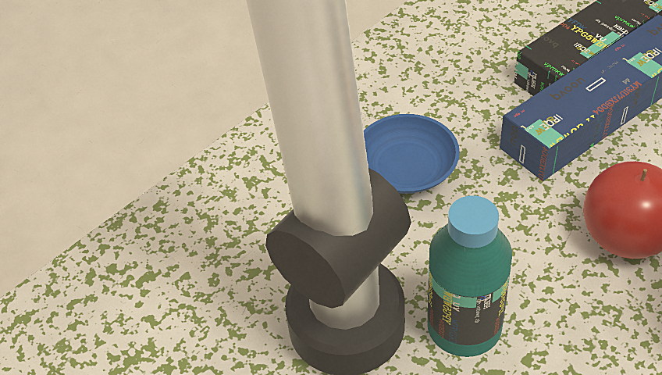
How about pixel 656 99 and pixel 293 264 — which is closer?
pixel 293 264

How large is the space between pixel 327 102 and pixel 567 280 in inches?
11.22

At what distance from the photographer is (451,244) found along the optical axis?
578 millimetres

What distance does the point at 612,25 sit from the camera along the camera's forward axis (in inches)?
31.46

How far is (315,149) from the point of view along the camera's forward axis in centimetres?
49.9

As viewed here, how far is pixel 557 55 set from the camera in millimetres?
779

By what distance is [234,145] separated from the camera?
0.79m

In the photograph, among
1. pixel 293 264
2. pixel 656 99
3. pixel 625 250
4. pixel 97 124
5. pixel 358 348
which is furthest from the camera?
pixel 97 124

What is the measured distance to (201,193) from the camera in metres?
0.75

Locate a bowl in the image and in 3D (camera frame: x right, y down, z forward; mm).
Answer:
(411, 151), at (65, -28, 764)

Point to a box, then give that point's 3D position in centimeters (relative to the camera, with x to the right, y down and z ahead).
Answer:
[586, 103], at (19.8, -6.5, 73.9)

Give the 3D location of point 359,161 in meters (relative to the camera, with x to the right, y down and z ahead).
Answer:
(0.016, -0.014, 0.522)

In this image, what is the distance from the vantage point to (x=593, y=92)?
74.6 cm

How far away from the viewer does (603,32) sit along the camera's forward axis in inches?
31.26

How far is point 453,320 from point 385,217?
0.10m

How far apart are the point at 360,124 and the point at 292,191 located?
0.06 meters

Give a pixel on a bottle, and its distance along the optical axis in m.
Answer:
(468, 279), 0.579 m

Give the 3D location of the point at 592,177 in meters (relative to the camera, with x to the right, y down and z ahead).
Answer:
(0.204, -0.008, 0.740)

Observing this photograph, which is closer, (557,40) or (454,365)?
(454,365)

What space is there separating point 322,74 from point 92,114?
4.258ft
